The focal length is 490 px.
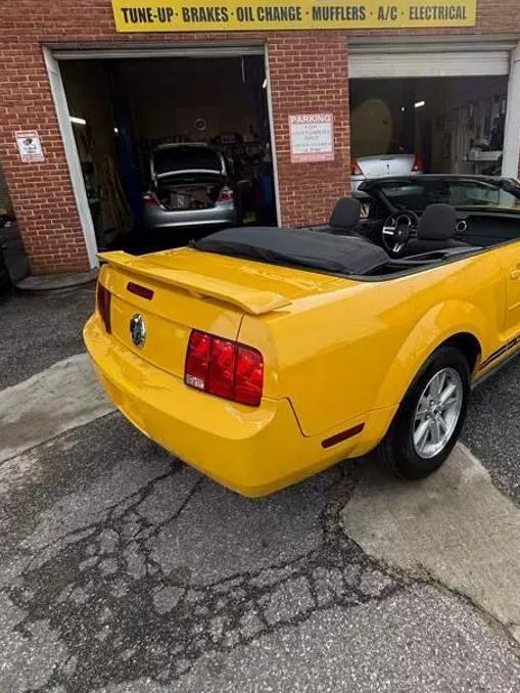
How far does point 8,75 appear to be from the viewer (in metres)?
6.10

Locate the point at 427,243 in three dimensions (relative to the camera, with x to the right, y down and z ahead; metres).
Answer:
(1.01, -0.62, 2.82)

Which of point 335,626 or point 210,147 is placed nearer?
point 335,626

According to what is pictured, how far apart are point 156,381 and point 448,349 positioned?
1429mm

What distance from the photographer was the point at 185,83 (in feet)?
46.8

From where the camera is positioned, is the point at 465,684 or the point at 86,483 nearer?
the point at 465,684

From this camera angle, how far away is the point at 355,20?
612 cm

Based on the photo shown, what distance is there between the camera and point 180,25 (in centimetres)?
600

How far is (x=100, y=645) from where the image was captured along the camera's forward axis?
1967 millimetres

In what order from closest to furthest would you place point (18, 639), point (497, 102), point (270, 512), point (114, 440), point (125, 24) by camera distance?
point (18, 639), point (270, 512), point (114, 440), point (125, 24), point (497, 102)

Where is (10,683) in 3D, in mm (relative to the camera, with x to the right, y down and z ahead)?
(-825, 1123, 1898)

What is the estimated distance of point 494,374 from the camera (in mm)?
3211

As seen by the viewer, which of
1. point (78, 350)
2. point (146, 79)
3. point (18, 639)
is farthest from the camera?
point (146, 79)

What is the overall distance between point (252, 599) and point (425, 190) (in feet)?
10.5

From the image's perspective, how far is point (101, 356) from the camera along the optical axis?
2625 mm

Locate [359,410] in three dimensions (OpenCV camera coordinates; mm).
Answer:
(421, 259, 2065)

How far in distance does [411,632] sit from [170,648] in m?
0.86

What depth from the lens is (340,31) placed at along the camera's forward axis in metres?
6.19

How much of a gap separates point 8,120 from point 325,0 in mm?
4294

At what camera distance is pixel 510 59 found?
266 inches

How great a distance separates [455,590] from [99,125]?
1146 cm

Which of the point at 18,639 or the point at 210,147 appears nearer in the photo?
the point at 18,639

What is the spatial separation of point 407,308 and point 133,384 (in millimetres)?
1278
